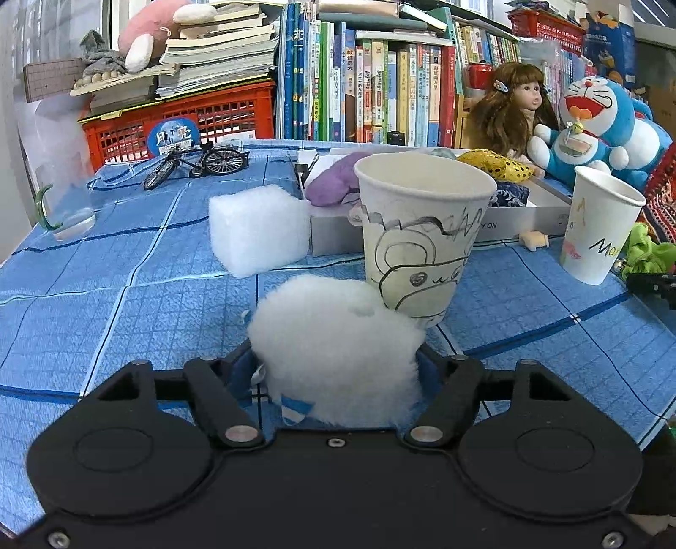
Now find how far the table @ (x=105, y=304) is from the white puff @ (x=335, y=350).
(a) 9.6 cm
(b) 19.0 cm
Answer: b
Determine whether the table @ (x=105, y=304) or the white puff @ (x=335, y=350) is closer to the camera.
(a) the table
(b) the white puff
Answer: b
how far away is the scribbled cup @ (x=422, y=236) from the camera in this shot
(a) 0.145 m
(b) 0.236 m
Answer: a
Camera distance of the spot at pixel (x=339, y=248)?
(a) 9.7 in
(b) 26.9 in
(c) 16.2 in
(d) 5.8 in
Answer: a
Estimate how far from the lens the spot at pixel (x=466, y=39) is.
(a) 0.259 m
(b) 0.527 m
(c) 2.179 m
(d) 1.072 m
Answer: b
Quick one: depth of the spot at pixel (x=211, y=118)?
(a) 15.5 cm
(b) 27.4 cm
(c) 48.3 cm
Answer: c
